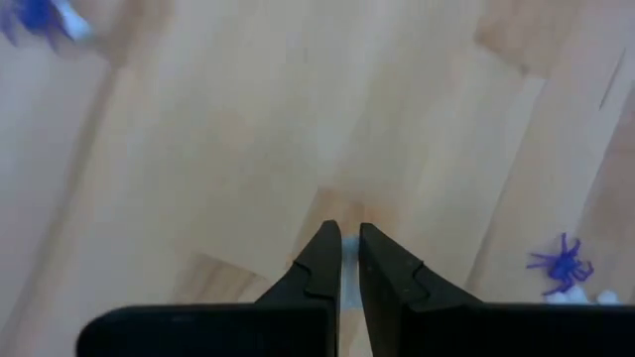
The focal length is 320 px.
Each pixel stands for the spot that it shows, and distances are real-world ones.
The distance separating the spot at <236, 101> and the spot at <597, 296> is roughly 208 mm.
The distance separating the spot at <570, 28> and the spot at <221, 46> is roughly 172 mm.
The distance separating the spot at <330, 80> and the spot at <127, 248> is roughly 118 mm.
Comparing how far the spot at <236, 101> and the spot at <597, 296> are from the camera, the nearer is the spot at <236, 101>.
